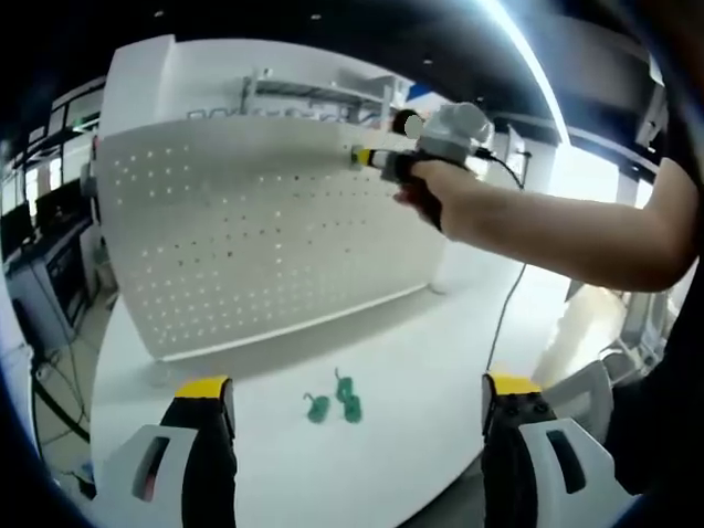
[INFO] 3D distance between pixel (401, 72) and pixel (354, 93): 138.0 cm
[INFO] pixel (354, 93)/pixel (493, 224) closer to camera: pixel (493, 224)
[INFO] camera depth of pixel (250, 437): 22.8 cm
[INFO] camera-to-pixel (401, 72) distance: 260.0 cm
[INFO] pixel (232, 199) range from camera: 27.6 cm
